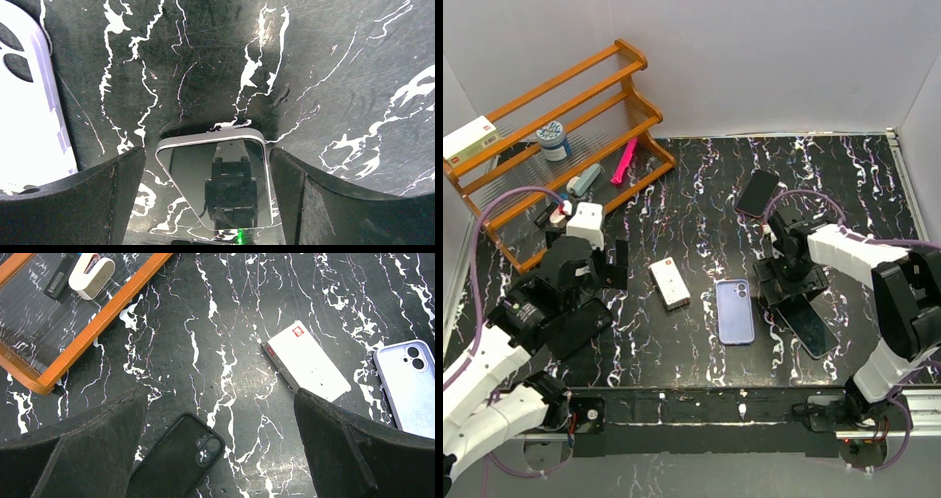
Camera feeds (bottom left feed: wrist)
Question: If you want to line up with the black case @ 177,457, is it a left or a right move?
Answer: left

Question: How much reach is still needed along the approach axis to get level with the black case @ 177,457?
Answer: approx. 1.1 in

